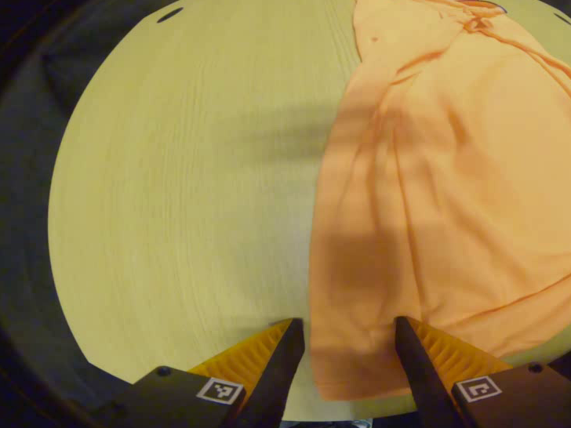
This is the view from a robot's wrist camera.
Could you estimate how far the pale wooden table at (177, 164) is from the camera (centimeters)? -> 16.7
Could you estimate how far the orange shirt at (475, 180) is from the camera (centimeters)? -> 11.6
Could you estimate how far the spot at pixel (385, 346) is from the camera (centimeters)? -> 12.0
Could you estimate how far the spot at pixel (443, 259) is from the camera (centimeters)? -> 11.6
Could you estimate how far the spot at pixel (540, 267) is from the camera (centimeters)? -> 9.5
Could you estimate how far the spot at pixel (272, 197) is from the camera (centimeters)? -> 14.7
